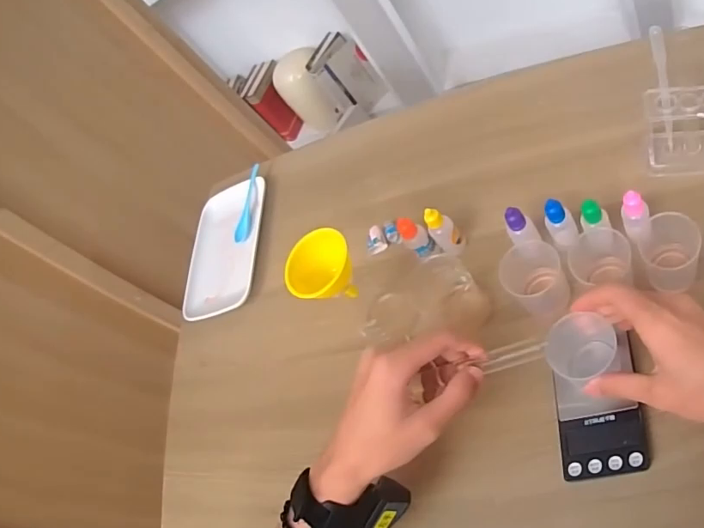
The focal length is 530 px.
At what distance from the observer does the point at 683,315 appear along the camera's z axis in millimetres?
284

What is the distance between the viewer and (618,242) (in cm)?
42.7

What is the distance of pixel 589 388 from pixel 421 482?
0.639 ft

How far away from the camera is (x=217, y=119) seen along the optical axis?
3.763 feet

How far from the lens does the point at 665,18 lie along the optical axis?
123.8 centimetres

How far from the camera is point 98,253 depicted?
2.756 feet

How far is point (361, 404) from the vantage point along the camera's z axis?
0.366 meters

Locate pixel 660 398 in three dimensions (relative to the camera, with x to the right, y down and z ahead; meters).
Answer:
(0.195, 0.088, 0.291)

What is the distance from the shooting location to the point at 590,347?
0.401 m

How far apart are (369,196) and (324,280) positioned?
0.769ft

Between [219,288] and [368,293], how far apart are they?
0.784 ft

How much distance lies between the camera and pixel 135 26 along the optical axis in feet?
3.243

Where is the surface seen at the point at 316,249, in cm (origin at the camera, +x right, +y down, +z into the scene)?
(-3.1, -1.2, 46.1)

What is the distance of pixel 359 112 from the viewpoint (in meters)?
1.752

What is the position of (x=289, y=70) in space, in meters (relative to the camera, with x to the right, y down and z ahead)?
(-0.234, -0.649, 1.718)
